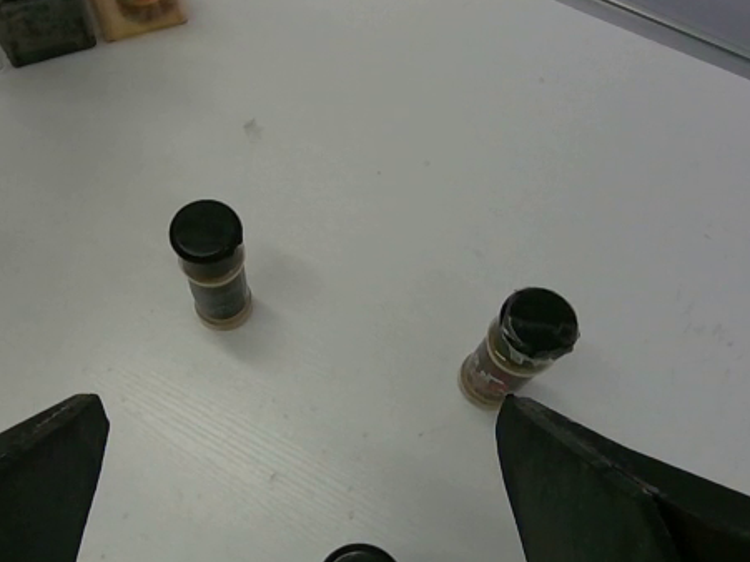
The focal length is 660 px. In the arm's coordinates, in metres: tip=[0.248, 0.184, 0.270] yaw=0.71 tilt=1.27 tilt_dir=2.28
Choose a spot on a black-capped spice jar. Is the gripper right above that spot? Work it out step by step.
Black-capped spice jar: pixel (205, 230)
Where the gripper would land: (306, 531)
Offset right in the picture ≈ -0.054 m
Offset up in the picture ≈ 0.148 m
Picture right, in the arm's axes = (cos(yaw), sin(yaw)) = (cos(0.71), sin(0.71)) = (0.758, 0.652)
Picture up, in the arm's axes = (-sin(yaw), cos(yaw)) = (-0.652, 0.758)
Move = offset right × picture right + offset up × picture up = -0.054 × (0.758, 0.652) + 0.148 × (-0.652, 0.758) = (-0.137, 0.077) m
New position = tip + move = (0.248, 0.184) + (-0.137, 0.077) = (0.111, 0.261) m
Distance to move = √((-0.137)² + 0.077²) = 0.157 m
Lined up (within 0.02 m)? 0.157 ≥ 0.02, so no
